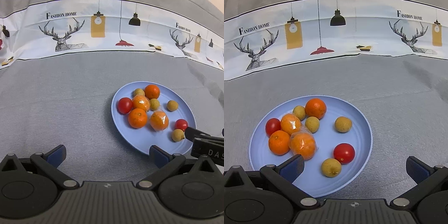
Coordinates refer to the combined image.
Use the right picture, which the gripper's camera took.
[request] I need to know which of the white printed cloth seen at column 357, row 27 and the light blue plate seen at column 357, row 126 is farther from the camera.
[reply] the white printed cloth
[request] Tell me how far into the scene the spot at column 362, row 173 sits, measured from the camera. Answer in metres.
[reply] approx. 0.215 metres
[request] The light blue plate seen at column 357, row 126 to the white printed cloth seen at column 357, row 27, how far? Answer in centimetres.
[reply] approx. 44.3 centimetres
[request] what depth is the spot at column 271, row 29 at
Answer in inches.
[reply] approx. 20.0 inches
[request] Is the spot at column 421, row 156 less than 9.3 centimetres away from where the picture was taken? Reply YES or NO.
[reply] NO
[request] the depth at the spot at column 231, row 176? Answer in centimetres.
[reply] approx. 7.1 centimetres
